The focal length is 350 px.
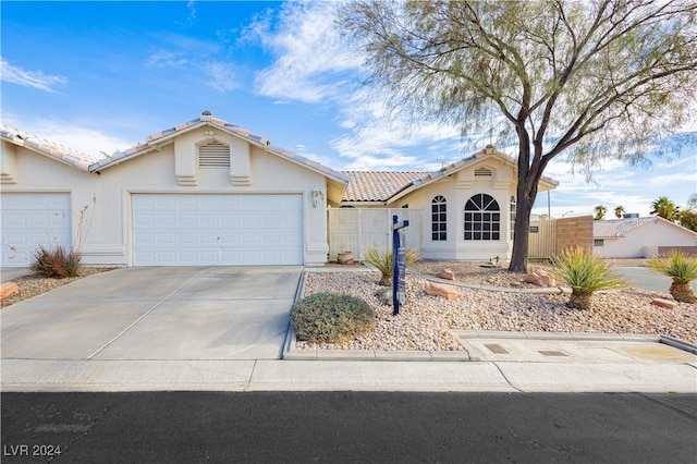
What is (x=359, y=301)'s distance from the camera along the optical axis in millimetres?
6492

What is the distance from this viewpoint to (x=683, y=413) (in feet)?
12.7

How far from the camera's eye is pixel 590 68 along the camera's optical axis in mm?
9383

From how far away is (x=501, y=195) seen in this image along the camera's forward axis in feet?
47.1

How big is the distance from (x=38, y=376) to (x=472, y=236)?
13.5 meters

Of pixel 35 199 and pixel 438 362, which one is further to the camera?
pixel 35 199

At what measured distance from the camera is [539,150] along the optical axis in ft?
34.3

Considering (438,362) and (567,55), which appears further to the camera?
(567,55)

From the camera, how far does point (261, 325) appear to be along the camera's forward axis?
6387mm

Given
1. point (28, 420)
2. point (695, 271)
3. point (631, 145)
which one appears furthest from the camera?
point (631, 145)

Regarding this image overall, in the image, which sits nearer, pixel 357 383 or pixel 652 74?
pixel 357 383

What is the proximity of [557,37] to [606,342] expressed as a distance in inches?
324

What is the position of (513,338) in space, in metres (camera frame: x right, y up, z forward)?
(3.08, -1.98, 6.47)

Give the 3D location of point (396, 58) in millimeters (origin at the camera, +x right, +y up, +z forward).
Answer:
(1402, 5027, 10031)

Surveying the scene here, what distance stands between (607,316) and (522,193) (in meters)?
4.50

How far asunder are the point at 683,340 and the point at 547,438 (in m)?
5.06

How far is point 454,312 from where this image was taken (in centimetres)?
728

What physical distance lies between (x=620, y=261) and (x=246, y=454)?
25.1 metres

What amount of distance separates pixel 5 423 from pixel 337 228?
35.7 feet

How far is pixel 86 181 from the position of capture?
11.3 m

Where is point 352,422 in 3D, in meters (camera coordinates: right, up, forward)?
(0.04, -1.95, 3.55)

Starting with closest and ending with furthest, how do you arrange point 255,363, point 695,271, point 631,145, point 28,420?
point 28,420 → point 255,363 → point 695,271 → point 631,145

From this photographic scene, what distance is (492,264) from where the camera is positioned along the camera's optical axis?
42.4ft
